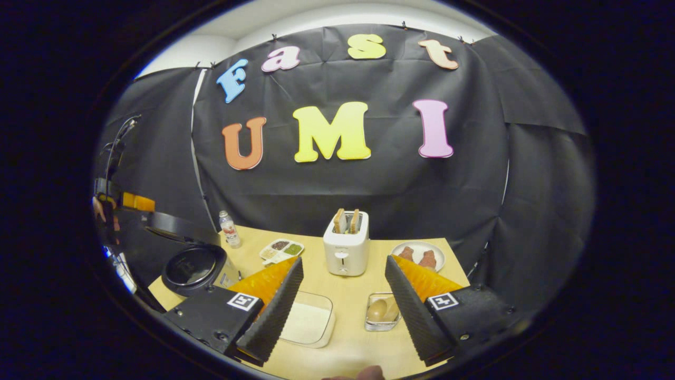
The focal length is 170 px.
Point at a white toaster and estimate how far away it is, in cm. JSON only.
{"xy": [345, 246], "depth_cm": 45.1}
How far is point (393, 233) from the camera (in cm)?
80.8
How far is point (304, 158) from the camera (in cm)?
78.7
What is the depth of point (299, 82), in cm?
68.1
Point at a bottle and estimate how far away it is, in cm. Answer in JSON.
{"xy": [225, 220], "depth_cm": 60.2}
